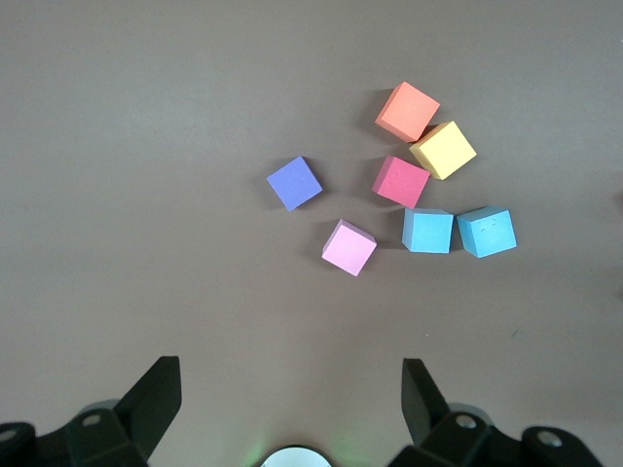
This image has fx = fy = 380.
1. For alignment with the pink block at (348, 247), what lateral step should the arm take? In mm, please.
right: 62
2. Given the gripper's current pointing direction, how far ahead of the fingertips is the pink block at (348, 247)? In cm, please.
41.8
